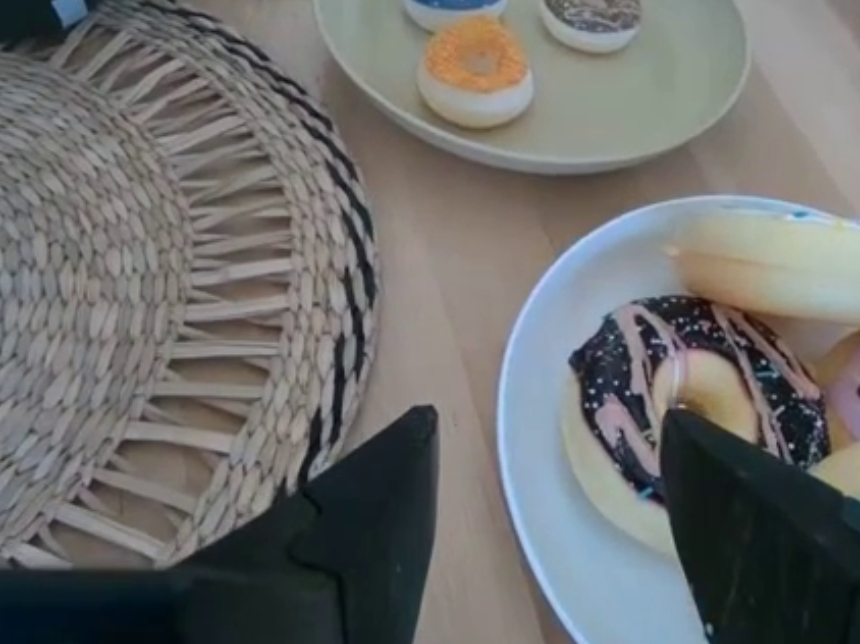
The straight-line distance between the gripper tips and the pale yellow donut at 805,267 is 116 mm.
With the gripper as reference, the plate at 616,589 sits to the right.
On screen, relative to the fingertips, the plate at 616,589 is lower.
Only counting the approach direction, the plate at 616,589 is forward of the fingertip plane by 55 mm.
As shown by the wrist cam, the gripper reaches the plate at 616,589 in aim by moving down.
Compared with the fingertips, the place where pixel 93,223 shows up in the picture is higher.
